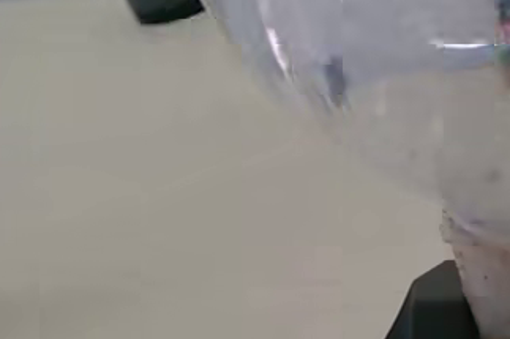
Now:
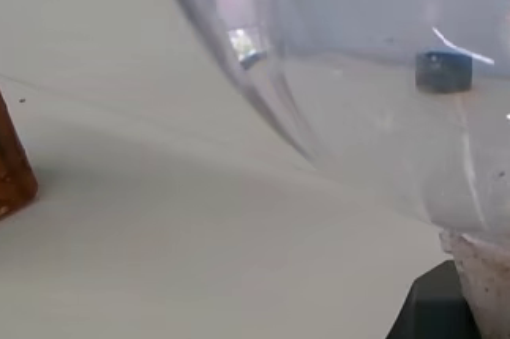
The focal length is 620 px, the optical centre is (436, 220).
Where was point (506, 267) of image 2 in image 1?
moved
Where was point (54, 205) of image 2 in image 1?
out of view
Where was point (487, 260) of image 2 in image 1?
moved
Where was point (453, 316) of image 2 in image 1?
on the gripper
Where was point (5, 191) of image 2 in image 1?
out of view
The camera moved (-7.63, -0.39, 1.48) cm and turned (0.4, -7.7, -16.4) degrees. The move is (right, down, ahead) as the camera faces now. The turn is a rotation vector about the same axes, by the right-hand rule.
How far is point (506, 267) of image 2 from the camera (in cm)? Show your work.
In image 1: it moved, so can't triangulate
Estimated depth ≈ 6.8 cm
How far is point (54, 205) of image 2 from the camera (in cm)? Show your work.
In image 1: out of view, so can't triangulate
Estimated depth ≈ 22.5 cm
